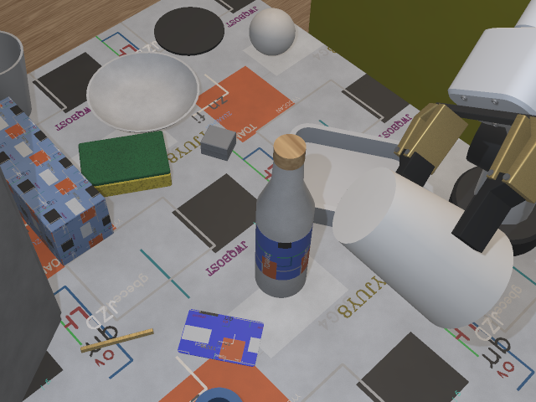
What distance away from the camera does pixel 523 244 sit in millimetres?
873

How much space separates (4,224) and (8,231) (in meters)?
0.013

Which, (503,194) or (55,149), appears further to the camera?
(55,149)

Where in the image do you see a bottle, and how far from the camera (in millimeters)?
[284,222], 740 millimeters

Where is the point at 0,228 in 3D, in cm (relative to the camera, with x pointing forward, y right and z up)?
(64.7, -23.1, -2.3)

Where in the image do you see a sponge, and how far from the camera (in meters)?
(126, 163), 0.928 meters

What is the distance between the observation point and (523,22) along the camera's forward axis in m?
0.531

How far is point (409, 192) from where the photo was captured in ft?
1.626

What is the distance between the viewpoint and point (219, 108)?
40.53 inches

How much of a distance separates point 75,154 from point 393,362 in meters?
0.480

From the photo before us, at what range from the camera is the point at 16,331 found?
72.6cm

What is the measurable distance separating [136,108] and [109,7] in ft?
4.786

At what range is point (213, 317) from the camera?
2.752ft

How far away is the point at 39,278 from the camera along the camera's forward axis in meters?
0.751

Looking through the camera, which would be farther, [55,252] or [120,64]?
[120,64]

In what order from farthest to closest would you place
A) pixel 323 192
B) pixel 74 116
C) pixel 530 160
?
pixel 74 116 > pixel 323 192 > pixel 530 160

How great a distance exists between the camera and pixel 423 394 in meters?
0.792

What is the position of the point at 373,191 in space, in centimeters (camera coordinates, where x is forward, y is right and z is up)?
(50.8, 7.2, 0.7)

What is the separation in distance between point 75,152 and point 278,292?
0.337 metres
